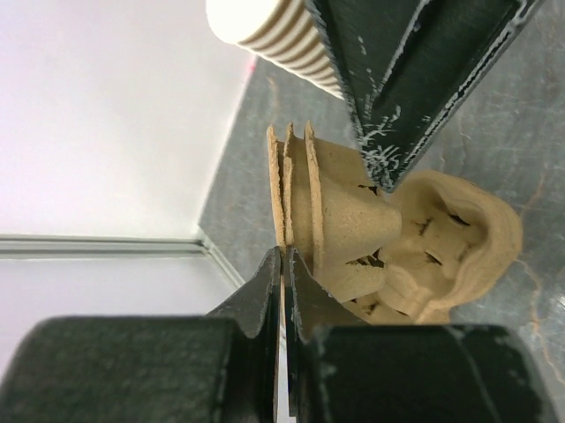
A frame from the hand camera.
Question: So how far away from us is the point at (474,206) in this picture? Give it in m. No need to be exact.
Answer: approx. 0.27 metres

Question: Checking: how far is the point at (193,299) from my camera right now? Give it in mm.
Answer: approx. 653 millimetres

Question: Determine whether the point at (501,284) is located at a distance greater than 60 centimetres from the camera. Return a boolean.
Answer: false

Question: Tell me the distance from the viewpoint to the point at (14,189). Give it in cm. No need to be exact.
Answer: approx. 55 centimetres

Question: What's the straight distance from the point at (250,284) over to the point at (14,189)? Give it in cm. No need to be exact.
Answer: approx. 62 centimetres

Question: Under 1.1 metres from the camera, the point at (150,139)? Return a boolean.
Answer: true

